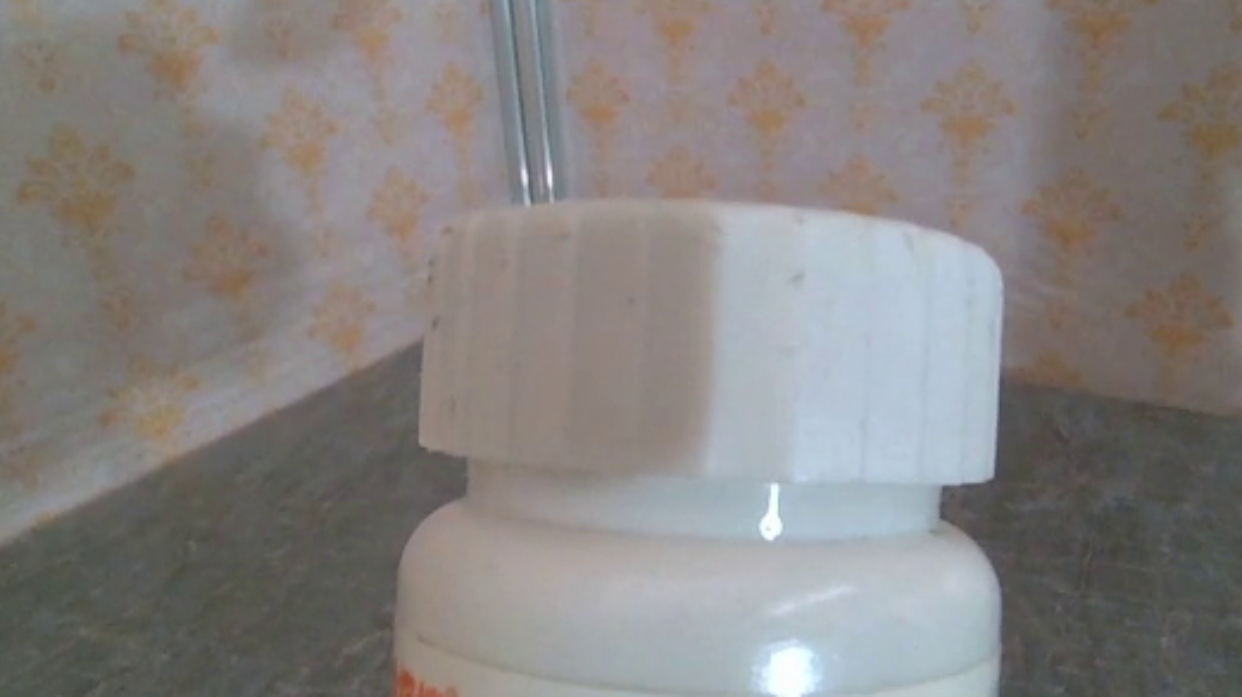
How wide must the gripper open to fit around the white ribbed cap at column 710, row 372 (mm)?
16 millimeters.
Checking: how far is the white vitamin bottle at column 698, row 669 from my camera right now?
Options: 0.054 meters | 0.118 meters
0.054 meters
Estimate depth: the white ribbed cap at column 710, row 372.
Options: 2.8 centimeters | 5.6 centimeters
5.6 centimeters
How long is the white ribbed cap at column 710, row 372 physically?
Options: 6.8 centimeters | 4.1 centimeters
4.1 centimeters
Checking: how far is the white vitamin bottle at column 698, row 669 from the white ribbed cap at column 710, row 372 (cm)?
1.7 centimeters.
